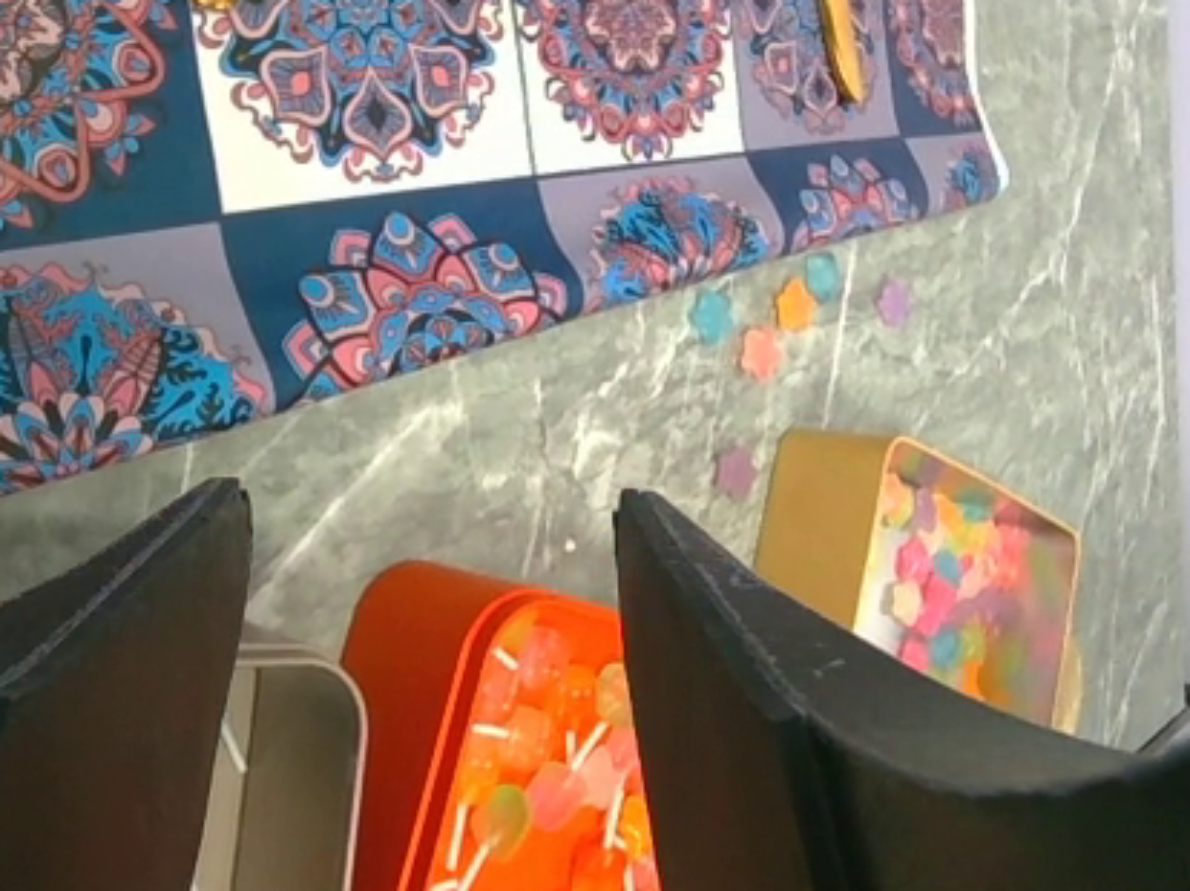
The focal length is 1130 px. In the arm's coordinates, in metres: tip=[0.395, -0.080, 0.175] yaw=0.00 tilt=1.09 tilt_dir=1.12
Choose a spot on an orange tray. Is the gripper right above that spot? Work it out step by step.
Orange tray: pixel (432, 628)
Going straight down, the gripper lands at: (54, 471)
Offset right in the picture ≈ 0.100 m
Offset up in the picture ≈ -0.044 m
Picture right, in the arm's axes = (cos(yaw), sin(yaw)) = (cos(0.00), sin(0.00)) = (1.000, 0.000)
Picture up, in the arm's axes = (-sin(yaw), cos(yaw)) = (0.000, 1.000)
Move = offset right × picture right + offset up × picture up = 0.100 × (1.000, 0.000) + (-0.044) × (0.000, 1.000) = (0.100, -0.044) m
Goal = tip + move = (0.395, -0.080) + (0.100, -0.044) = (0.495, -0.124) m
Length of the move = √(0.100² + (-0.044)²) = 0.109 m
Lined up (within 0.02 m)? 0.109 ≥ 0.02, so no
